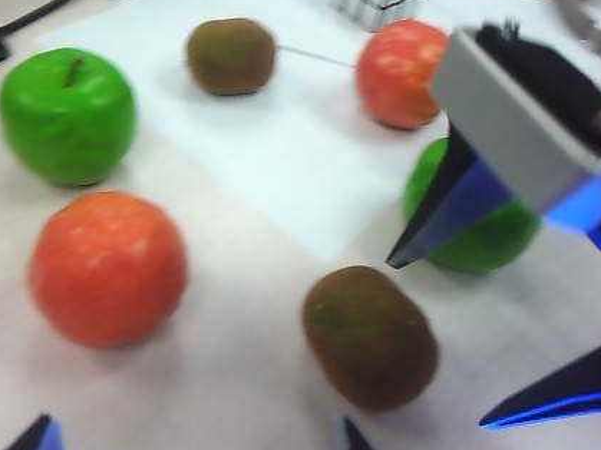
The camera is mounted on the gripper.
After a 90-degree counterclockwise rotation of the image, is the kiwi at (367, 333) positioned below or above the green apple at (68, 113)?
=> above
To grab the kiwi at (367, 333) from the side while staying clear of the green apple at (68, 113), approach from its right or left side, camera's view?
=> right
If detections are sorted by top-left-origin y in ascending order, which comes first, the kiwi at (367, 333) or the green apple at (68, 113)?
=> the green apple
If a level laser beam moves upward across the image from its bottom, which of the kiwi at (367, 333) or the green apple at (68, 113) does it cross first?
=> the kiwi
